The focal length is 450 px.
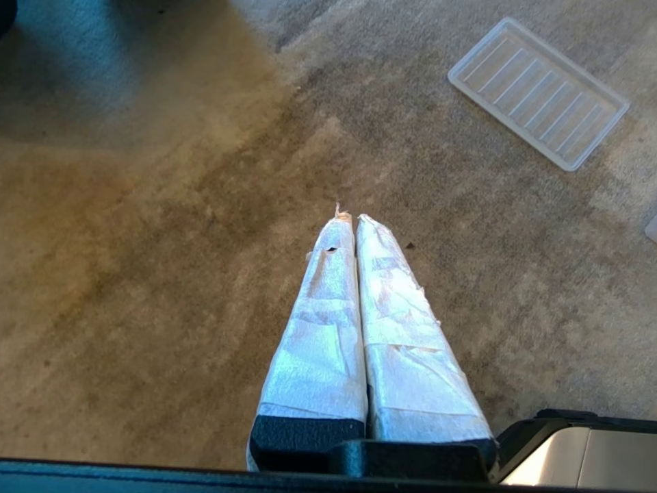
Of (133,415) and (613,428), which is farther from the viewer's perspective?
(133,415)

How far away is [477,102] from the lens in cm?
77.8

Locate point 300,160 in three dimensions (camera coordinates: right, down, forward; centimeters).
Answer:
(-4.7, -14.1, 72.8)

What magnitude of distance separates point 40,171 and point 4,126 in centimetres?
11.1

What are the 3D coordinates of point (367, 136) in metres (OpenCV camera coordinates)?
(0.064, -0.184, 0.748)

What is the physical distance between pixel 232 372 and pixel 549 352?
468 mm

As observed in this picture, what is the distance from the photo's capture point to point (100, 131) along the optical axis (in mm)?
722

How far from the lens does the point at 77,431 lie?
589 mm

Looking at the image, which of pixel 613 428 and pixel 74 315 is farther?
pixel 74 315

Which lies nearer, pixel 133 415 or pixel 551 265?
pixel 133 415

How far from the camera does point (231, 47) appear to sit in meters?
0.785

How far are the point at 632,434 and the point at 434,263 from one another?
34.3 centimetres

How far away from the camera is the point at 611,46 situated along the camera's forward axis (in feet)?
2.735

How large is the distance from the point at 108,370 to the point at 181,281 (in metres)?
0.161

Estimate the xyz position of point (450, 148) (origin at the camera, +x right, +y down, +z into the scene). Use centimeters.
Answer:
(20.3, -16.3, 75.0)

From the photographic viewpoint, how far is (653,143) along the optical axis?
777 mm

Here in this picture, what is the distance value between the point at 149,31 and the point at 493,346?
79.0 centimetres

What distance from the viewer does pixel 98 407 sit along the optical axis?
60.0 cm

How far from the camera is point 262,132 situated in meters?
0.739

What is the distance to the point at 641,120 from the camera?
790 millimetres

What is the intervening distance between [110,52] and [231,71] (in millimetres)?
220

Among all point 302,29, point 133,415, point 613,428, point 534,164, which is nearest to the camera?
point 613,428

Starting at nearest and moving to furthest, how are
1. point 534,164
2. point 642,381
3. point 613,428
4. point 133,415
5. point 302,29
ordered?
point 613,428 → point 133,415 → point 642,381 → point 534,164 → point 302,29
